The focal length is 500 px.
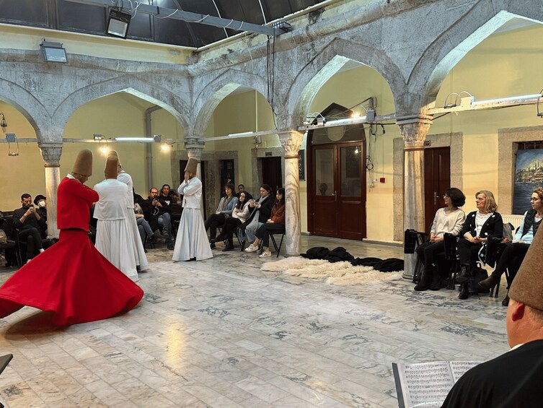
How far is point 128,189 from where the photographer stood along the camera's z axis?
7.11 metres

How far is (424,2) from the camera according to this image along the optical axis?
6420mm

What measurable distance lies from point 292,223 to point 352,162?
284 centimetres

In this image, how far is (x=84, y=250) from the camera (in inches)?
206

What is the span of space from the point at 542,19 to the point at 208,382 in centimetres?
509

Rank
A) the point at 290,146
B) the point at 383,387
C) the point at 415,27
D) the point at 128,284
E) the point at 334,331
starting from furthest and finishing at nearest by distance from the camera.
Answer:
the point at 290,146, the point at 415,27, the point at 128,284, the point at 334,331, the point at 383,387

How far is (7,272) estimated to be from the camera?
8181 mm

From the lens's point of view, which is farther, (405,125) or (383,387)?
(405,125)

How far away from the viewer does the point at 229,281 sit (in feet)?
23.1

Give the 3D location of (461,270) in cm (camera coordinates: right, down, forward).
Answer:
(235, 82, 616)

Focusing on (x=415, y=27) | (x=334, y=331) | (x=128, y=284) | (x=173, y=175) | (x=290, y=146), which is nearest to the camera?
(x=334, y=331)

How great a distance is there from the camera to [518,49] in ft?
26.1

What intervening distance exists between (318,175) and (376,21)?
5.07 m

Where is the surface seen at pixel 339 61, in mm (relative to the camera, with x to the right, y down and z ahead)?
(1073, -2261, 7881)

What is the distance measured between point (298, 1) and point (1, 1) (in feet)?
16.3

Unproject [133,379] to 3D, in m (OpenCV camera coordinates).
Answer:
(-1.03, 1.31, 3.70)

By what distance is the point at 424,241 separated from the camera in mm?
6780

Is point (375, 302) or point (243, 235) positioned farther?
point (243, 235)

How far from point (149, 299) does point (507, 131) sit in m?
6.22

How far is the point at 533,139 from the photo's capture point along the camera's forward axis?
7.87 meters

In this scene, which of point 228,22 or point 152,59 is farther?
point 152,59

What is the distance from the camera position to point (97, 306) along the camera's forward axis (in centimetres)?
524

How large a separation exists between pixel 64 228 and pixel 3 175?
24.1ft
